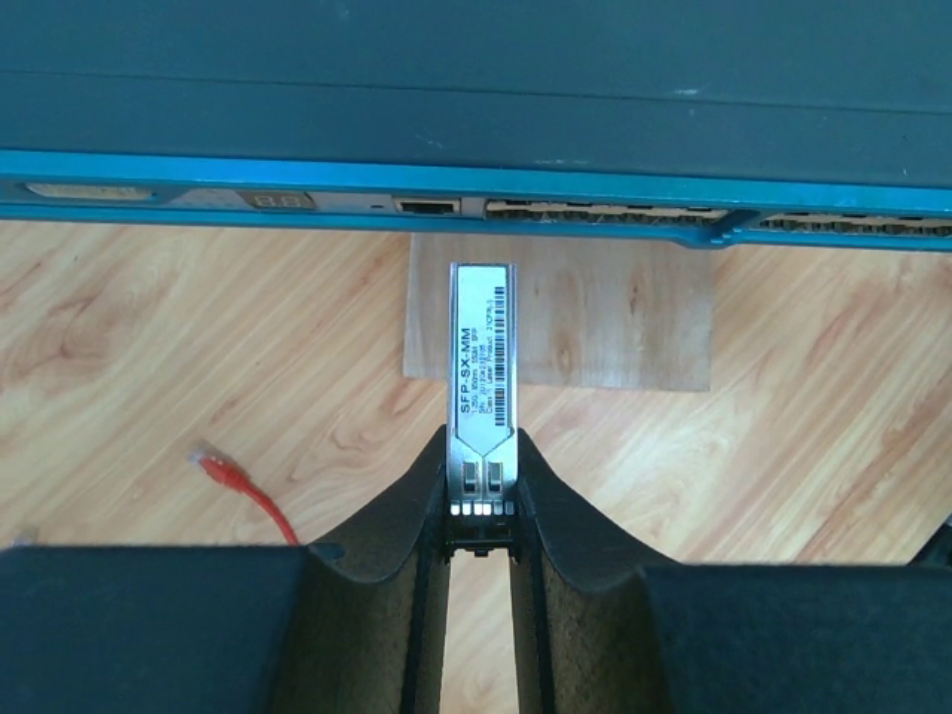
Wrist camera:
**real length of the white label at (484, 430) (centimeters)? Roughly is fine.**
around 4 cm

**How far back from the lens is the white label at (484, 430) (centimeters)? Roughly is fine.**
around 11 cm

